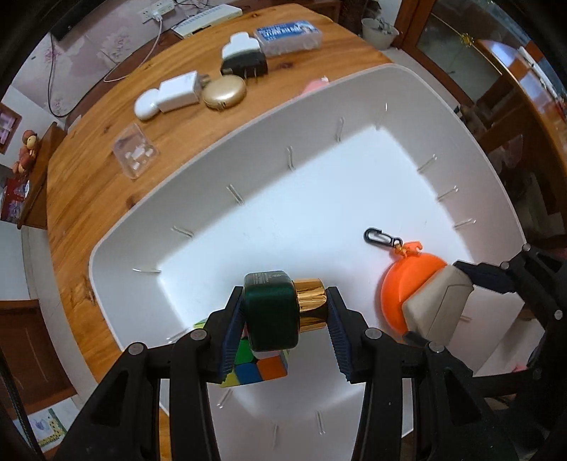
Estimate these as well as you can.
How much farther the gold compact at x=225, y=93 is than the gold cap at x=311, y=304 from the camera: 10.2 centimetres.
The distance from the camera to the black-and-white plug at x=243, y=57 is 20.5 centimetres.
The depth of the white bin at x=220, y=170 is 14.2 centimetres.
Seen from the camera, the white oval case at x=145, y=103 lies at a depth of 20.5 centimetres.
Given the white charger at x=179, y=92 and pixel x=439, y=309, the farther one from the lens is the white charger at x=179, y=92.
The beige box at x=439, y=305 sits 11.4 centimetres from the camera.
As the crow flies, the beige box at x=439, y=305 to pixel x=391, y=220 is 9.9 centimetres.
